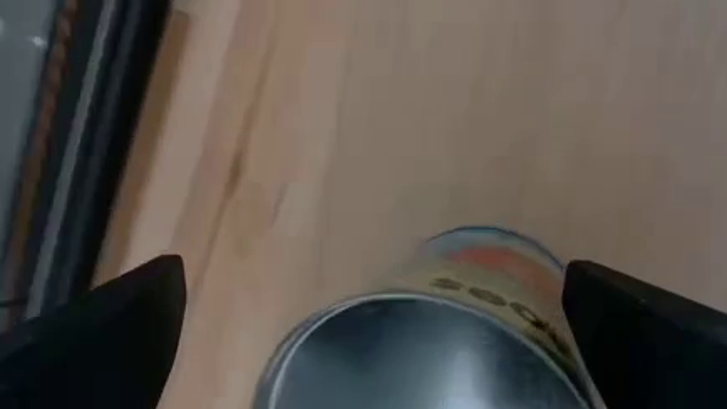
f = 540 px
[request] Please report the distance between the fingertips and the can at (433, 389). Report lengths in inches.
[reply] It's 0.9 inches.
